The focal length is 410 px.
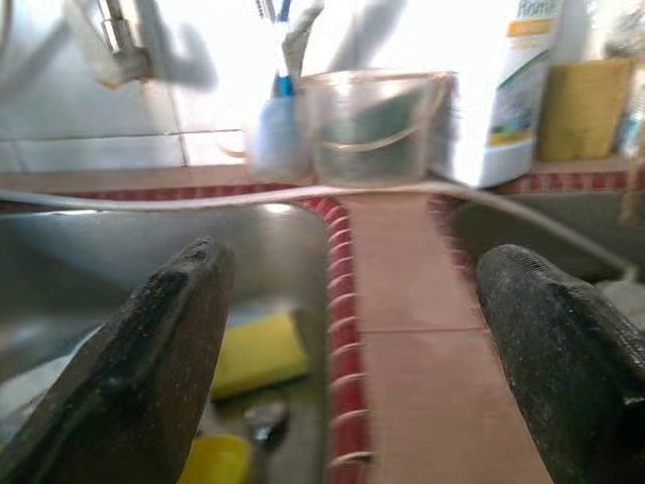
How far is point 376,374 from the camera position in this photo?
0.600 feet

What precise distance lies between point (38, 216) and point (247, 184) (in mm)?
201

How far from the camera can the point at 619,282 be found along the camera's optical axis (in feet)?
1.26

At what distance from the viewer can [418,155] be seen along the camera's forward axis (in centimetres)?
33.0

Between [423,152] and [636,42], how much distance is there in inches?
7.71

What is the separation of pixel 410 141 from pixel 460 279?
130 millimetres

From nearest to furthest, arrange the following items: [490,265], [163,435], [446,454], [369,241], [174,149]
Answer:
[163,435]
[490,265]
[446,454]
[369,241]
[174,149]

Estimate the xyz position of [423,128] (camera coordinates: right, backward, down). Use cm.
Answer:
(8.2, -32.3, -8.7)

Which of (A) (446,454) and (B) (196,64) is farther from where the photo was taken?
(B) (196,64)

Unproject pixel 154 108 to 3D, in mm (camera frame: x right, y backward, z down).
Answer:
(-174, -421, -135)

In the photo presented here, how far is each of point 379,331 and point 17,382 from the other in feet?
0.95

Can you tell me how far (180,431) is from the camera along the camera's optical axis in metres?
0.07

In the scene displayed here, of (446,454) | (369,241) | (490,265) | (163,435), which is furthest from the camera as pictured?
(369,241)

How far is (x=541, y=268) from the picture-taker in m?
0.08

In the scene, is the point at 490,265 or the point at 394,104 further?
the point at 394,104

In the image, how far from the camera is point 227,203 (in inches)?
14.31

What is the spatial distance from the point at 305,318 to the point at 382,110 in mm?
198

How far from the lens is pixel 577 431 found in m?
0.06

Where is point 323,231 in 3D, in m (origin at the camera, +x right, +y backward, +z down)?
(0.001, -0.333, -0.005)

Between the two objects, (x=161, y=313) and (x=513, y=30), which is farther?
(x=513, y=30)

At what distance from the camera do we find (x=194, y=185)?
398mm

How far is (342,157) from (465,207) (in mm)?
116

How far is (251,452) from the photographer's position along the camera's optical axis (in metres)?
0.26
